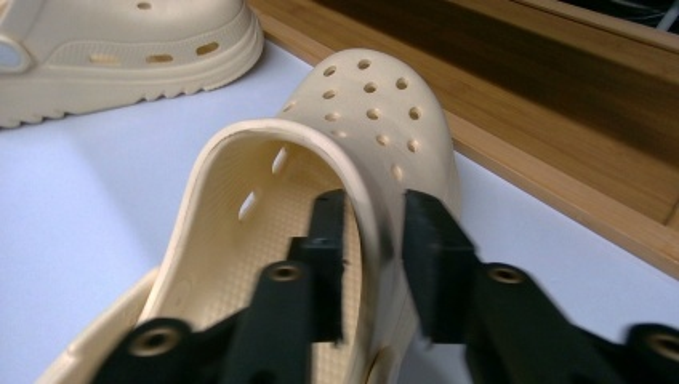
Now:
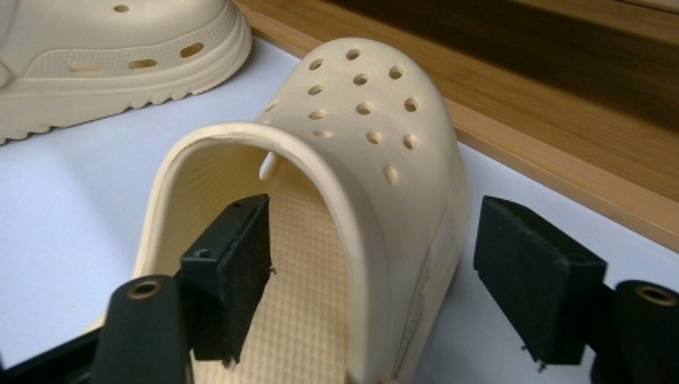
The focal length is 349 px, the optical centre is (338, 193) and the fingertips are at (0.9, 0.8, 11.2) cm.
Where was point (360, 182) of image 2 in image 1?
[373, 176]
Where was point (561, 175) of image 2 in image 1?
[544, 185]
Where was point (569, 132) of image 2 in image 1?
[553, 147]
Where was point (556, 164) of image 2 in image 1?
[540, 175]
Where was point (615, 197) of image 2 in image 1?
[590, 207]
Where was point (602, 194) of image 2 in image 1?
[579, 204]
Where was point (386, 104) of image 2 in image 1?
[393, 111]
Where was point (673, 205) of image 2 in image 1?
[638, 216]
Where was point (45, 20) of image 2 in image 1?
[72, 11]
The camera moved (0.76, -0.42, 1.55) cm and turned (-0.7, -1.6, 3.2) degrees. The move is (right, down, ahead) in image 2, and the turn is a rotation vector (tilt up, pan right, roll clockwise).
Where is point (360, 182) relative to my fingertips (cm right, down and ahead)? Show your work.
In image 1: (373, 176)
Lens distortion: small
With the camera's turn undone = (373, 176) rotated by (0.7, 1.6, -3.2) degrees = (382, 169)
Parallax in x = 382 - 360 = 22 px
Pixels from centre = 382 - 338 = 44 px
Depth = (focal length * move right - pixels from centre * move ahead) / parallax = (349 * 0.76 - 44 * 1.55) / 22 = (265.24 - 68.2) / 22 = 197.04 / 22 = 9.0 cm
Right of the camera = (x - centre x) * depth / focal length = (360 - 338) * 9.0 / 349 = 0.6 cm
Down from the camera = (y - centre y) * depth / focal length = (182 - 193) * 9.0 / 349 = -0.3 cm
From the fingertips = (right, down, depth) - fingertips = (0.6, -0.3, 9.0) - (0.9, 0.8, 11.2) = (-0.3, -1.1, -2.2) cm
Would the fingertips close on that exact spot? maybe
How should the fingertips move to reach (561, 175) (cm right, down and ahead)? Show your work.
In image 1: (544, 185)
Lens distortion: small
With the camera's turn undone = (544, 185) rotated by (0.7, 1.6, -3.2) degrees = (557, 169)
Parallax in y = 169 - 175 = -6 px, too small to triangulate
Depth by eye ≈ 18.4 cm
Right of the camera ≈ 11.9 cm
Down from the camera ≈ -1.0 cm
From the fingertips = (right, down, depth) - fingertips = (11.9, -1.0, 18.4) - (0.9, 0.8, 11.2) = (11.0, -1.8, 7.2) cm
Would the fingertips close on that exact spot? no
